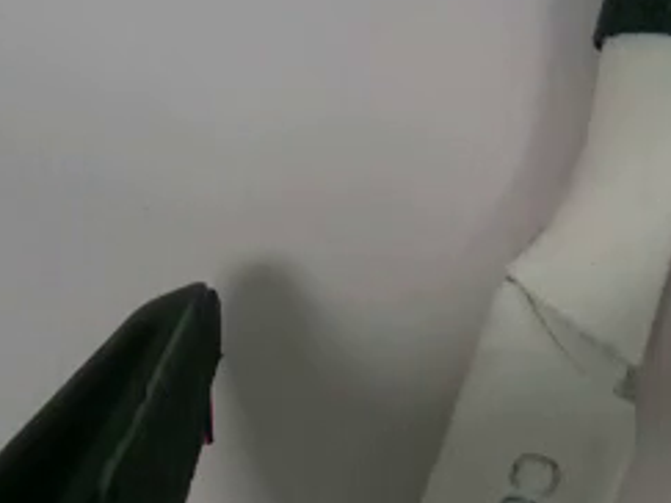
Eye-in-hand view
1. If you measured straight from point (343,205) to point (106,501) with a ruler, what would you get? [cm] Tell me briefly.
roughly 8.6 cm
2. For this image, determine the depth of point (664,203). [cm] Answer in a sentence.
The depth is 14.8 cm.
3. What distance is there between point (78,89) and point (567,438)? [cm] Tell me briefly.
Looks like 10.5 cm.
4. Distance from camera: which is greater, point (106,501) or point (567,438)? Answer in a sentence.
I think point (567,438).
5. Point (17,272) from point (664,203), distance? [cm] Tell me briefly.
11.4 cm
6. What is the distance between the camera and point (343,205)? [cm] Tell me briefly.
Depth: 16.6 cm.
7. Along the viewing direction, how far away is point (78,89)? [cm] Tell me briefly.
Roughly 17.3 cm from the viewpoint.
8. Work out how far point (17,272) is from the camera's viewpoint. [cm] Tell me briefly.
Close to 17.2 cm.
